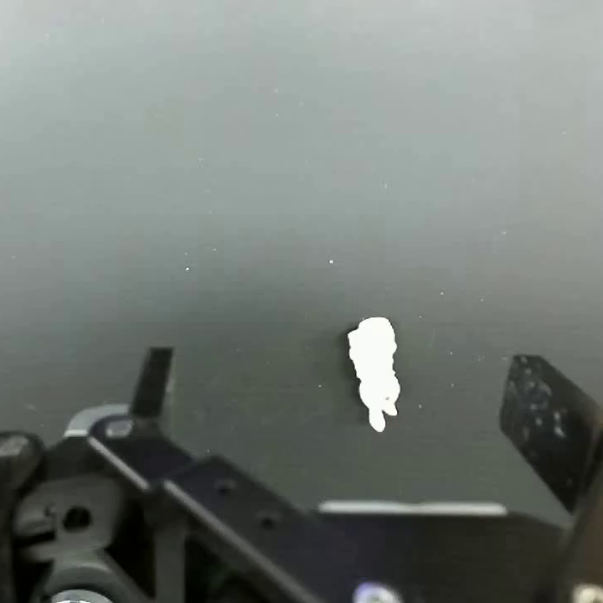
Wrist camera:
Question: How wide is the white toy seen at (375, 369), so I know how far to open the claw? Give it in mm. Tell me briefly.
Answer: Around 36 mm across.

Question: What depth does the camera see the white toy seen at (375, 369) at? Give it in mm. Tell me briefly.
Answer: Around 520 mm.

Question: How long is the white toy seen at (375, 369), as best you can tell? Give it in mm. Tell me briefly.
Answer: About 102 mm, I think.

